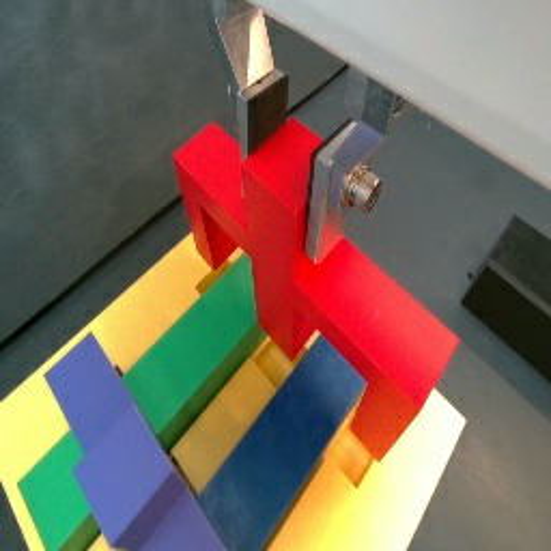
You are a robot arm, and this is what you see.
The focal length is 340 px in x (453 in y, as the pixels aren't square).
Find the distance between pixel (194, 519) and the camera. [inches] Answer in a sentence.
From the lens, pixel (194, 519) is about 6.3 in away.

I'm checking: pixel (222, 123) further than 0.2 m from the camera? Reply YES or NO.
YES.

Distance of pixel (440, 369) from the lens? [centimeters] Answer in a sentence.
The distance between the lens and pixel (440, 369) is 13.2 cm.

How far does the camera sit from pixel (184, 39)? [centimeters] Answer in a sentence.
Pixel (184, 39) sits 36.4 cm from the camera.

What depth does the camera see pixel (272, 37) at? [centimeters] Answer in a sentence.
Along the camera's viewing axis, pixel (272, 37) is 42.8 cm out.

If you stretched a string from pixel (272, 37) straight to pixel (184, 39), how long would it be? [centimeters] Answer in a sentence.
A straight line from pixel (272, 37) to pixel (184, 39) would be 12.1 cm long.

